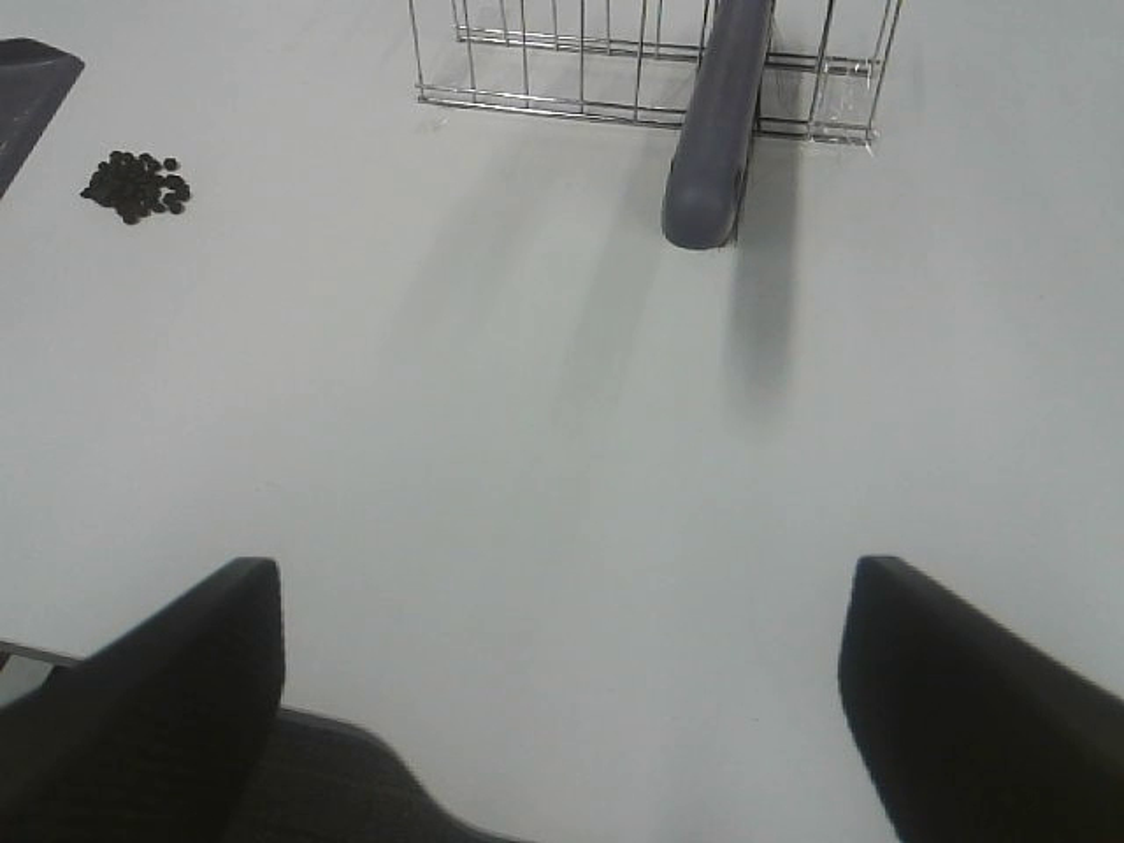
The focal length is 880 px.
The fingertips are 22.5 cm off the table.
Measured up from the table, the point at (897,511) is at 0.0 cm.
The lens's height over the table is 33.8 cm.
